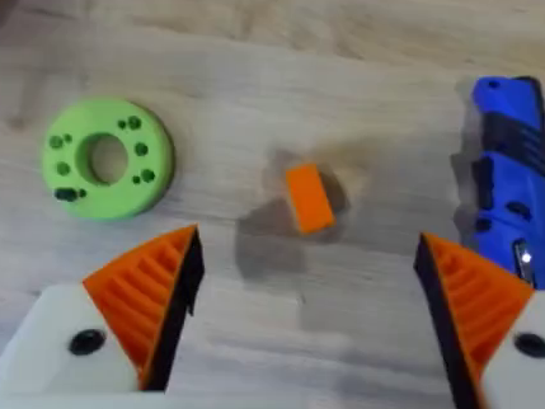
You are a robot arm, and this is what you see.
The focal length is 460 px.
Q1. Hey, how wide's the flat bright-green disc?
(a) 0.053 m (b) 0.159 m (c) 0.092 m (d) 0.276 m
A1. (c) 0.092 m

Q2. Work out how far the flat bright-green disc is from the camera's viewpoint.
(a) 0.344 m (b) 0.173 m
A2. (a) 0.344 m

